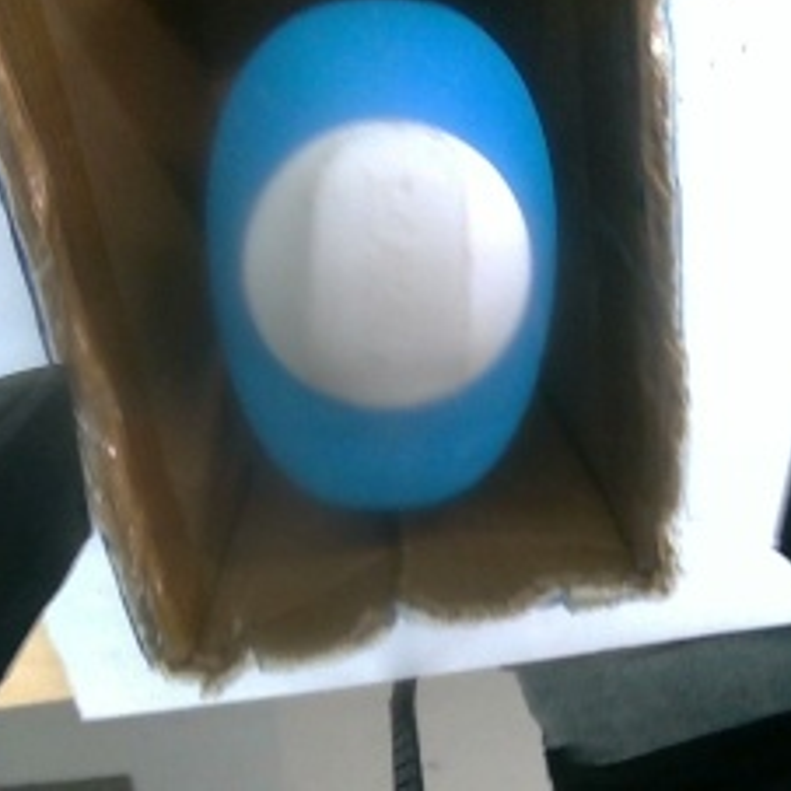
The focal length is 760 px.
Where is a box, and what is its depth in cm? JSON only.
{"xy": [103, 40], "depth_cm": 15.7}
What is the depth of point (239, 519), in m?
0.17
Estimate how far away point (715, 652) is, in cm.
48.0
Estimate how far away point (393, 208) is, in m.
0.10
